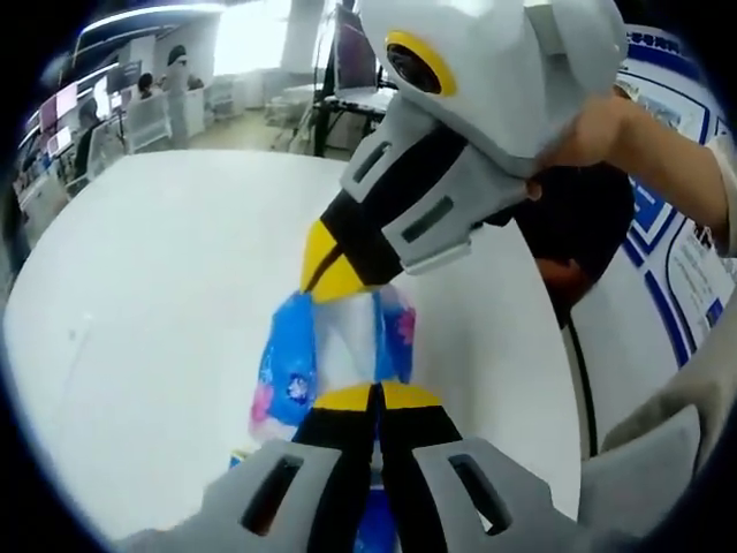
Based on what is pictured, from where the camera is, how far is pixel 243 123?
9.554 ft

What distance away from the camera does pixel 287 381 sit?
117 millimetres

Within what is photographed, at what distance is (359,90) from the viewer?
512 mm

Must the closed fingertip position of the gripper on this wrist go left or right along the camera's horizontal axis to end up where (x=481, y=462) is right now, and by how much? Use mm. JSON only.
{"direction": "right", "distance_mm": 31}

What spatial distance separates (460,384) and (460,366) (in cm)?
1.7

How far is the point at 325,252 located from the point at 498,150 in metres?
0.10

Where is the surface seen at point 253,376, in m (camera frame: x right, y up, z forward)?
(-0.096, -0.079, 0.161)

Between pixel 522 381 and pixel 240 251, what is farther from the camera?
pixel 240 251

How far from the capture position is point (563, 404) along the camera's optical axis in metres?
0.18

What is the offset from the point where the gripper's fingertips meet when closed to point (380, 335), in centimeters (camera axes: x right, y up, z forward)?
(0.4, 1.4, 1.6)

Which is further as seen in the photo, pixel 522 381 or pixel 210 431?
pixel 522 381

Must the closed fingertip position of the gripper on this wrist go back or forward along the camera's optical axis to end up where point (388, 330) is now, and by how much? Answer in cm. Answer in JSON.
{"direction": "forward", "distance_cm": 2.0}

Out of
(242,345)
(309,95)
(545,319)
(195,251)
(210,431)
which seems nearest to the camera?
(210,431)

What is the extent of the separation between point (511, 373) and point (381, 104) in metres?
0.58

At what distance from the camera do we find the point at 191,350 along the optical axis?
15.6 centimetres

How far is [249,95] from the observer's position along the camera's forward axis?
122.23 inches

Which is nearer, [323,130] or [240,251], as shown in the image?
[240,251]

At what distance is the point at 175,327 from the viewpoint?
164 mm

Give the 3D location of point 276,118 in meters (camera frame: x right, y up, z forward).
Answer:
(-0.918, 1.427, 1.752)

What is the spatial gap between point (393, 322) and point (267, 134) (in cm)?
343.2

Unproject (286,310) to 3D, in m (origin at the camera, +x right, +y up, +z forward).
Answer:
(-0.057, -0.022, 0.143)

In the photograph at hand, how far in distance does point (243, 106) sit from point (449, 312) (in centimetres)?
493.2

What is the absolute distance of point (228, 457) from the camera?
0.364 feet

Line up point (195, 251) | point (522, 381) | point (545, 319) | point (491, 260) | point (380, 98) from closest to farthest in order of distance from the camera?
point (522, 381) → point (195, 251) → point (545, 319) → point (491, 260) → point (380, 98)

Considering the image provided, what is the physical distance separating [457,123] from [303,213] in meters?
0.27

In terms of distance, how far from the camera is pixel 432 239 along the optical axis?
0.327 ft

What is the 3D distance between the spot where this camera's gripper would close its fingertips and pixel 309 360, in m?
0.03
